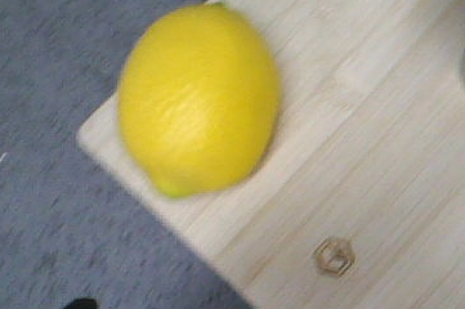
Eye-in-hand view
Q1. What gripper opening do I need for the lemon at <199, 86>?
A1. 6.3 cm wide.

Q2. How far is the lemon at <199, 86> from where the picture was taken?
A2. Roughly 23.9 cm from the viewpoint.

